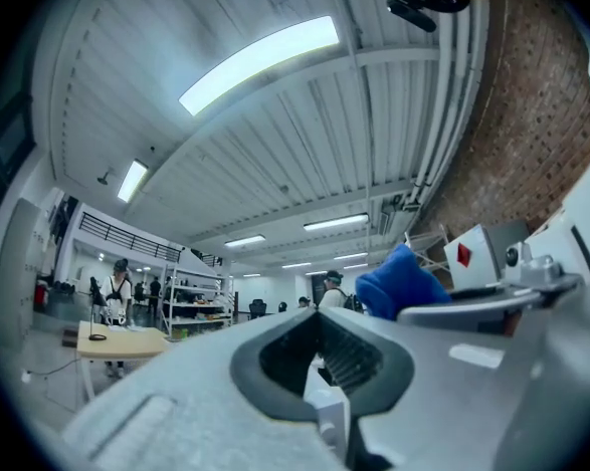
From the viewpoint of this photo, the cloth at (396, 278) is 99 millimeters away.
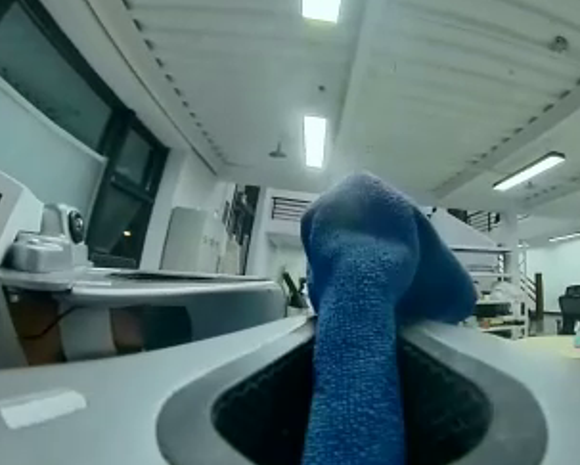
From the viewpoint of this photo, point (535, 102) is 1737 millimeters away.
